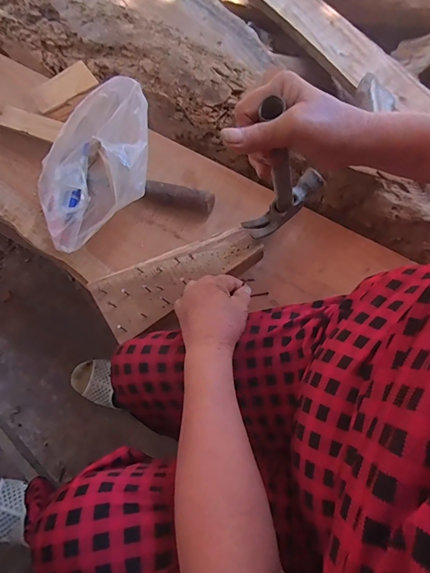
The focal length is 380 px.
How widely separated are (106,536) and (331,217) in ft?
1.565

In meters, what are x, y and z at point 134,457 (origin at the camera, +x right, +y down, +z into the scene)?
(-0.085, 0.180, 0.398)

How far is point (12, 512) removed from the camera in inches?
24.95

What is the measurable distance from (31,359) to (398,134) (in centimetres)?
88.9

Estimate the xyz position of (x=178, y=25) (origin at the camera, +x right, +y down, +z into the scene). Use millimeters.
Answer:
(-74, -534, 771)

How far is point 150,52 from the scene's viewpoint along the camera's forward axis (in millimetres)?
667

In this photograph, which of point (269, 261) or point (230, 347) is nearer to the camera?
point (230, 347)

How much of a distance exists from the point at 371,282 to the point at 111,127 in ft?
1.263

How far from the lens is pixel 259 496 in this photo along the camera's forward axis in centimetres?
29.1

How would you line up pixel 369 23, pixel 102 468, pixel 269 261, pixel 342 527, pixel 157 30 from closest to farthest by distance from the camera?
pixel 342 527
pixel 102 468
pixel 269 261
pixel 157 30
pixel 369 23

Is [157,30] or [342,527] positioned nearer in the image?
[342,527]

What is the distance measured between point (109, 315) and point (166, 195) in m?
0.198

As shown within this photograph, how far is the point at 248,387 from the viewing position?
402 mm

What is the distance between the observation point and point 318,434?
0.299m

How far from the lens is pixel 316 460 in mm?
293

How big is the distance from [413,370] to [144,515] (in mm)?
242

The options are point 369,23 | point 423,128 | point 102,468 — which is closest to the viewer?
point 423,128

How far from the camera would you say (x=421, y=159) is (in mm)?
297

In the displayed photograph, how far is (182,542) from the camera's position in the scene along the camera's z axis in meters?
0.267

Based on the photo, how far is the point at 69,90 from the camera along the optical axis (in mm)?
634

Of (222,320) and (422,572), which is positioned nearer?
(422,572)

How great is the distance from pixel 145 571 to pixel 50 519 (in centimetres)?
9.0

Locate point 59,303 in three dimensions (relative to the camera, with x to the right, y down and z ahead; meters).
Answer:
(-0.387, 0.042, 0.943)
